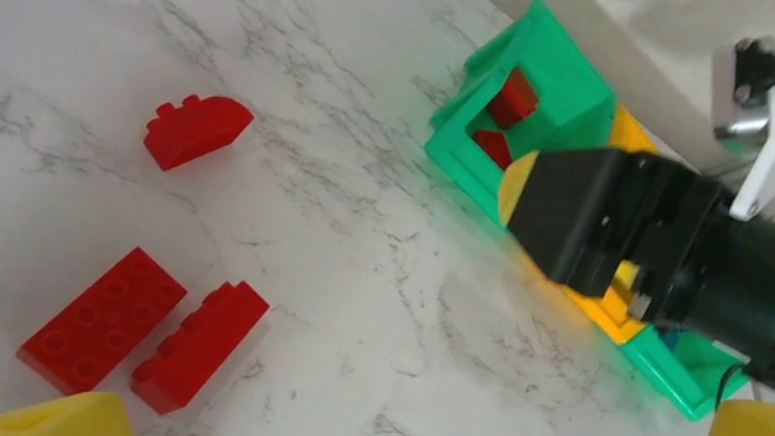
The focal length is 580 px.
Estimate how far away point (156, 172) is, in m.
0.30
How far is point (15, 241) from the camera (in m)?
0.25
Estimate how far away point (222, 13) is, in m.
0.36
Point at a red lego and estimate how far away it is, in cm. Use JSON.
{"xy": [81, 345], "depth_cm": 23.5}
